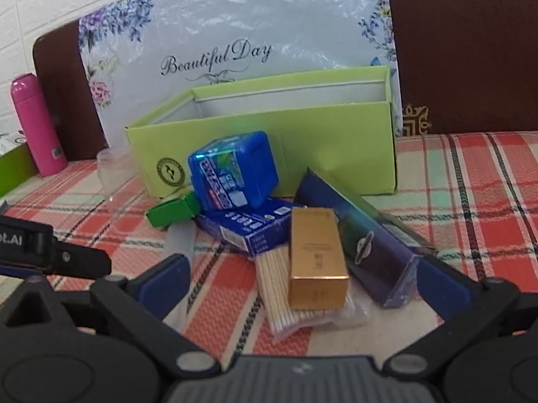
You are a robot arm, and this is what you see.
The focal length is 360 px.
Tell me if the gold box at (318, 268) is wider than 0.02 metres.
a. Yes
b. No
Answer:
a
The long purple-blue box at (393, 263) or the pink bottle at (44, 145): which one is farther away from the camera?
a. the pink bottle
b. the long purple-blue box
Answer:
a
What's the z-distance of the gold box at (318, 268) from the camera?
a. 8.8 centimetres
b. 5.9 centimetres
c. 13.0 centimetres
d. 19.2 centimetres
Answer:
d
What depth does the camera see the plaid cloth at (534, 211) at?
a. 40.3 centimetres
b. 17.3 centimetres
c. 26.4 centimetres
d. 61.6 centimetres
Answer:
c
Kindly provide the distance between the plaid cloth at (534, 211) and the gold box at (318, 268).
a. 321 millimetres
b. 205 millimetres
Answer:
b
